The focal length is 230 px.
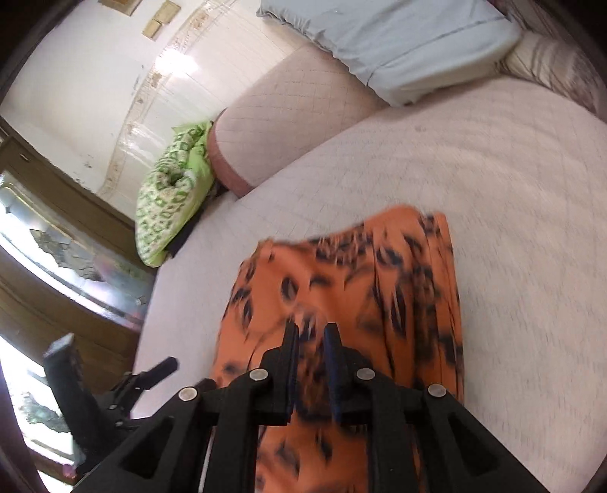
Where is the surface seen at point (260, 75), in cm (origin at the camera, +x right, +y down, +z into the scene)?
(-14.5, -60.7, 55.6)

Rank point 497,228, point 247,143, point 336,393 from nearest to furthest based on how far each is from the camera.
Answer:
point 336,393, point 497,228, point 247,143

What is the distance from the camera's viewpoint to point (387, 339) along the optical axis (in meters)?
0.129

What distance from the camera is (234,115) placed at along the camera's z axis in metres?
0.501

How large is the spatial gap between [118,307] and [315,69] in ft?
4.661

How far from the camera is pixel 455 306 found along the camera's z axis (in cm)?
13.2

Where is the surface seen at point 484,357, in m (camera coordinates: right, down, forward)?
(0.129, 0.067, 0.121)

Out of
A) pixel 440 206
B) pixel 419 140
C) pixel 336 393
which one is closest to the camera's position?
pixel 336 393

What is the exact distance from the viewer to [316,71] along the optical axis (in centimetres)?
37.5

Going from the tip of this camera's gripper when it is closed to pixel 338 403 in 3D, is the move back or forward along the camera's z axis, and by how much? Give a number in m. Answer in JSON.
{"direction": "back", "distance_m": 0.063}

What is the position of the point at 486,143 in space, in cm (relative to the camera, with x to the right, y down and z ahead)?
(21.7, -14.6, 18.8)

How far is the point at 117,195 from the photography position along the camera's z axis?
3.246 ft

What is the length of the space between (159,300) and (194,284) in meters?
0.267

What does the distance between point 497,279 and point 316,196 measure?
29.0 cm

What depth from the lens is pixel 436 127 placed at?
25.5 cm

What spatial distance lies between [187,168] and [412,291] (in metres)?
0.666

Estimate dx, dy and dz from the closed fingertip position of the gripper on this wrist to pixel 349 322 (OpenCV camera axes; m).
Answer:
(0.027, 0.001, 0.016)

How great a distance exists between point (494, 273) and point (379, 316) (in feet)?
0.357

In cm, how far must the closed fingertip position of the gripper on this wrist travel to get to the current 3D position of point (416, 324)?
7.0

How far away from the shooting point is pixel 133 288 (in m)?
1.103

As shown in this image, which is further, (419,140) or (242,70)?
(242,70)

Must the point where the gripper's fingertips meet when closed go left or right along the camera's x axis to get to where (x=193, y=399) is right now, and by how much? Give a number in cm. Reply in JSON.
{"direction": "left", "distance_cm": 3.8}

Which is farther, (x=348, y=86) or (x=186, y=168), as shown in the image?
(x=186, y=168)

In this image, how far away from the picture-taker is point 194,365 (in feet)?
1.132

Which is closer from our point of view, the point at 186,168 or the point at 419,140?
the point at 419,140

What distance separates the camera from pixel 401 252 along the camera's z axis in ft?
0.520

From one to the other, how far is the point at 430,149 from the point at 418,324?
23.9 centimetres
